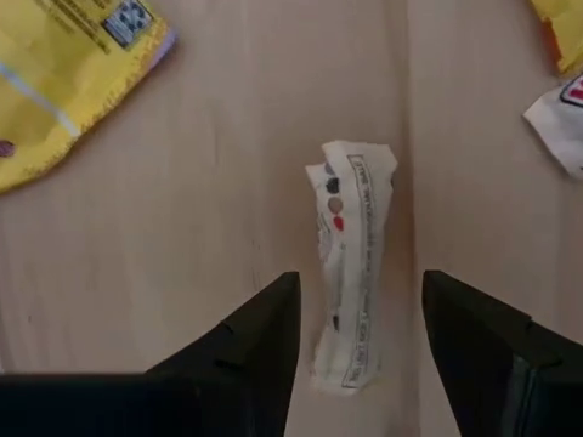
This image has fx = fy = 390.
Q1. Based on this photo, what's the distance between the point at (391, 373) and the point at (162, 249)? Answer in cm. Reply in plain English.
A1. Straight line: 8.6 centimeters.

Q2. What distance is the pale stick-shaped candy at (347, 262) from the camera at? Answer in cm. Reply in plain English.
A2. Looks like 10.8 centimeters.

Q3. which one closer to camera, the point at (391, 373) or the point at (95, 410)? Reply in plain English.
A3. That's the point at (95, 410).

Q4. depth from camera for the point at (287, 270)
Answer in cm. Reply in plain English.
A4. I'd say 12.6 centimeters.

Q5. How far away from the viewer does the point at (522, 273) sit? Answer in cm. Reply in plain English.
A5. I'd estimate 12.2 centimeters.

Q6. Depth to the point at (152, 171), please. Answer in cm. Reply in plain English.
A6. Somewhere near 12.3 centimeters.

